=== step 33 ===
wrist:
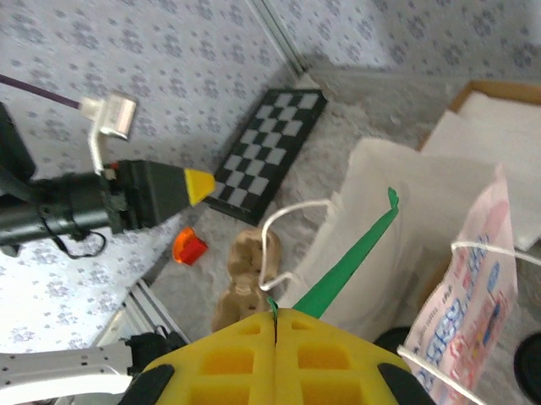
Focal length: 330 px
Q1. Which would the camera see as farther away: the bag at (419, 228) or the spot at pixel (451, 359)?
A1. The bag at (419, 228)

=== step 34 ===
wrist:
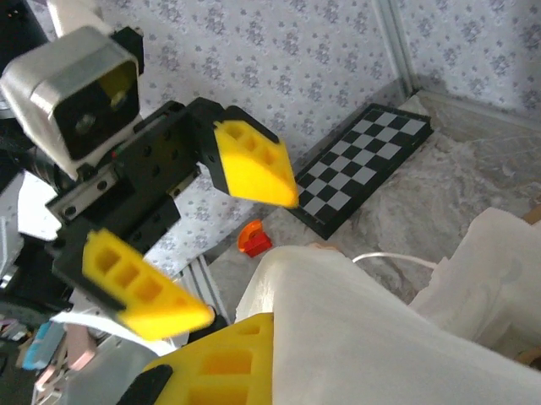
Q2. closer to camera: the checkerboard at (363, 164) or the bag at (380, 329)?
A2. The bag

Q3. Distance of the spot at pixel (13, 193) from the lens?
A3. 27.6 cm

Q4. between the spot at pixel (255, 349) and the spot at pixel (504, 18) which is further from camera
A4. The spot at pixel (504, 18)

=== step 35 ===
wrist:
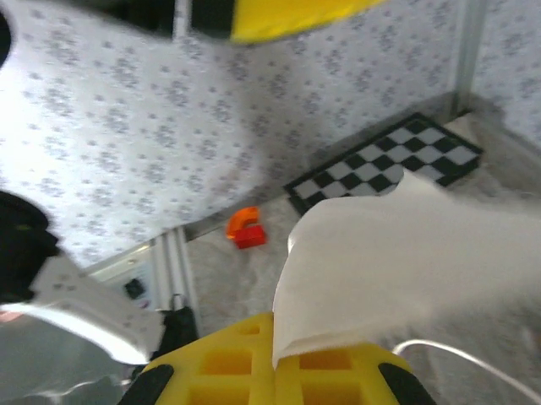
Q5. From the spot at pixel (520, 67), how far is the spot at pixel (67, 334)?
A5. 102.8 cm

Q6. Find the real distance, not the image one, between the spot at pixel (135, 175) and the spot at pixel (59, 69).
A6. 22.4 cm

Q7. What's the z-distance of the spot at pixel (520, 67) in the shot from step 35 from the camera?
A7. 61.9 cm

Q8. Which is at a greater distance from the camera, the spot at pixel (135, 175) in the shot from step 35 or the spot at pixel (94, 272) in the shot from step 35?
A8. The spot at pixel (94, 272) in the shot from step 35

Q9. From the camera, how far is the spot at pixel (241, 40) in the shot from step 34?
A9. 67.6 cm

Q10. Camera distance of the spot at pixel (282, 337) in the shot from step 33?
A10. 7.4 cm

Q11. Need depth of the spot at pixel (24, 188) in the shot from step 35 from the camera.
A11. 59.2 cm

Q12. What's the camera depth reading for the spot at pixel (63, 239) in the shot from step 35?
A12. 69.4 cm

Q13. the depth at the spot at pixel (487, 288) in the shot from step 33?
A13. 29.1 cm

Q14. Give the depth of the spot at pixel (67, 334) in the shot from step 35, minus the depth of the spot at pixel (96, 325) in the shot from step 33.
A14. -15.6 cm

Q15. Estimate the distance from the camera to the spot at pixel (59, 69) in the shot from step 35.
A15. 48.6 cm

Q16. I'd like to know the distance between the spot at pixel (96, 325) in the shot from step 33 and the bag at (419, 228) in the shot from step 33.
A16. 79.2 cm

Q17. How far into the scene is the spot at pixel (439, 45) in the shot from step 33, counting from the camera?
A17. 62.8 cm

